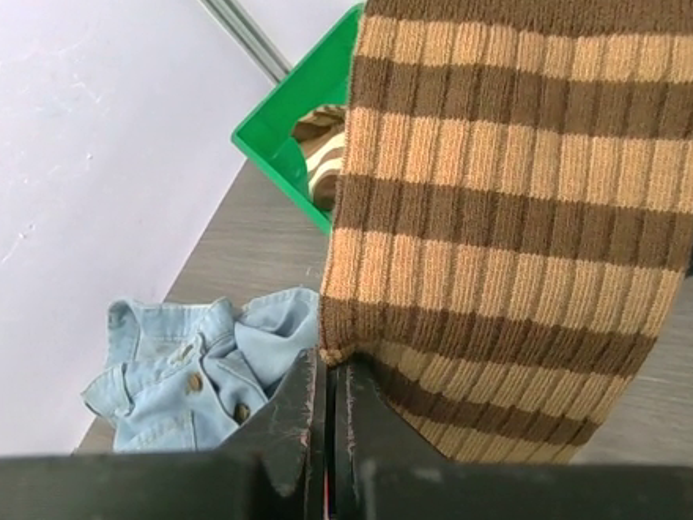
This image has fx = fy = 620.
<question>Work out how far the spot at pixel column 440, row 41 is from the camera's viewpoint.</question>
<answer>11.7 centimetres</answer>
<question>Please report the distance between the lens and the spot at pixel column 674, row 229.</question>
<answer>11.4 centimetres</answer>
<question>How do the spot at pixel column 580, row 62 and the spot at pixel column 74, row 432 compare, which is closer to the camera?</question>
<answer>the spot at pixel column 580, row 62</answer>
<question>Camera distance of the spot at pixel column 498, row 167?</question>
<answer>11.9 centimetres</answer>
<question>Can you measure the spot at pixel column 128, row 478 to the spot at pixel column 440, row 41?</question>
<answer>10.3 centimetres</answer>
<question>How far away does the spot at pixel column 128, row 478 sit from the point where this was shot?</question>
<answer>3.3 centimetres</answer>
